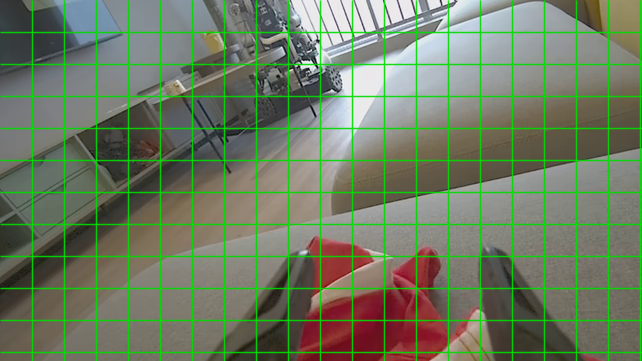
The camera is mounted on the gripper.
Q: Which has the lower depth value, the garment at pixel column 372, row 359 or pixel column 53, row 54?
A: The garment at pixel column 372, row 359
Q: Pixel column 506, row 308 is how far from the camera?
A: 8.4 cm
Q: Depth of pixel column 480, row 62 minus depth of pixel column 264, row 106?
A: -208.2 cm
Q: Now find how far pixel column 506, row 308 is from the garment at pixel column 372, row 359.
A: 16.8 cm
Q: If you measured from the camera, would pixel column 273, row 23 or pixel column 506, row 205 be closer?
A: Pixel column 506, row 205
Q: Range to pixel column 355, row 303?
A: 24.6 cm
